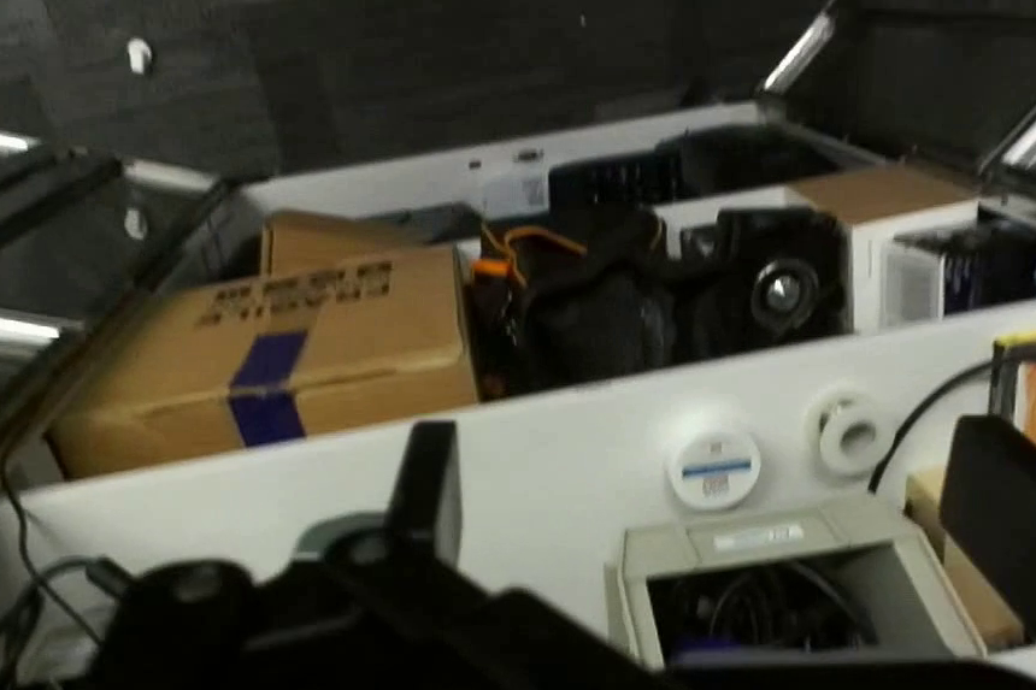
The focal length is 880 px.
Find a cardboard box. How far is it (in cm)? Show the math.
Pixel: (281, 358)
Edge pixels: (82, 393), (463, 322)
Size in pixels = √((463 - 82)² + (393 - 322)²) = 388 px
Real size ≈ 32.4 cm
Depth = focal length · real size / size in pixels = 880 · 32.4 / 388 = 73.5 cm
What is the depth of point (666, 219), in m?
0.941
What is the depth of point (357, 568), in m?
0.112
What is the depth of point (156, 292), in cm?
96.6
